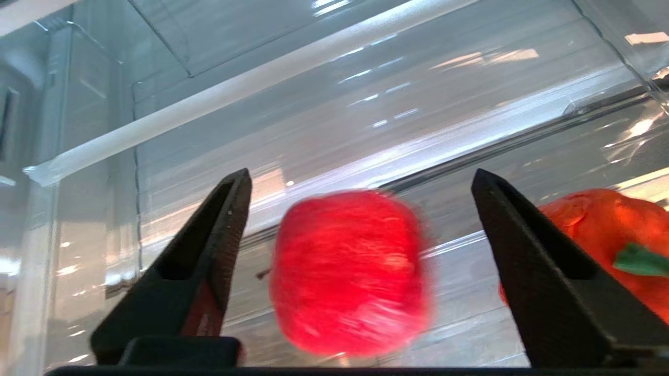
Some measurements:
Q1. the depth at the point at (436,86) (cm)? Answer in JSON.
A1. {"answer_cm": 24.4}

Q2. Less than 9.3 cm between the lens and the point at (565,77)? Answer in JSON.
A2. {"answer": false}

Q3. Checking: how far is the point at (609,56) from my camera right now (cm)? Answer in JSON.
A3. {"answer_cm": 23.1}

